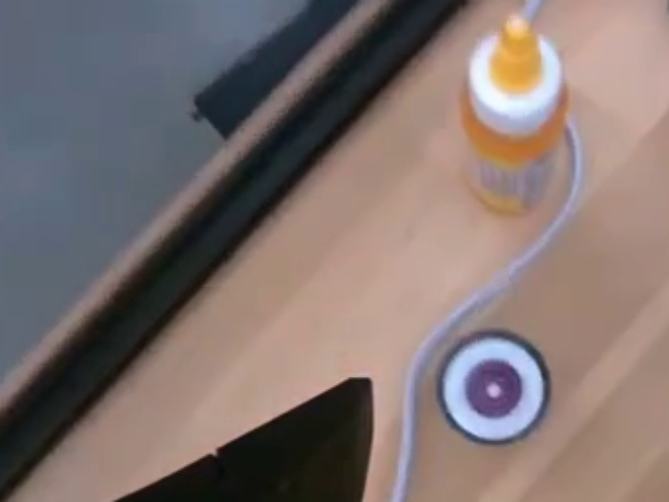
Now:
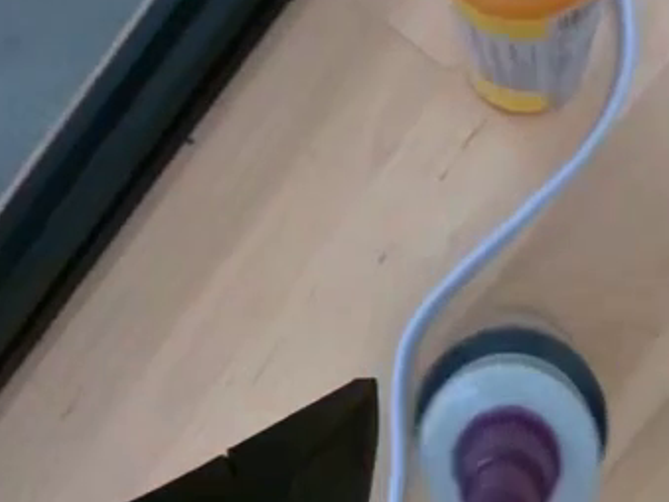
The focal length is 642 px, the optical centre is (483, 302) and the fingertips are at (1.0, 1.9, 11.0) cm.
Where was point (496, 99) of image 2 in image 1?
[490, 201]
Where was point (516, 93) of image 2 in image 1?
[503, 198]
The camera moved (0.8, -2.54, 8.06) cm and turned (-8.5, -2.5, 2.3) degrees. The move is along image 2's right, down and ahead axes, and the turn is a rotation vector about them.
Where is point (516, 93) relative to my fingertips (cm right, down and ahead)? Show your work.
In image 1: (503, 198)
Lens distortion: small
With the camera's turn undone = (503, 198) rotated by (8.5, 2.5, -2.3) degrees = (526, 95)
Parallax in x = 526 - 516 = 10 px
Pixels from centre = 526 - 483 = 43 px
Depth = (focal length * move right - pixels from centre * move ahead) / parallax = (642 * 0.8 - 43 * 8.06) / 10 = (513.6 - 346.58) / 10 = 167.02 / 10 = 16.7 cm
Right of the camera = (x - centre x) * depth / focal length = (516 - 483) * 16.7 / 642 = 0.9 cm
Down from the camera = (y - centre y) * depth / focal length = (93 - 302) * 16.7 / 642 = -5.4 cm
Offset = (right, down, depth) - fingertips = (0.9, -5.4, 16.7) - (1.0, 1.9, 11.0) = (-0.1, -7.3, 5.7) cm
Between the fingers? no
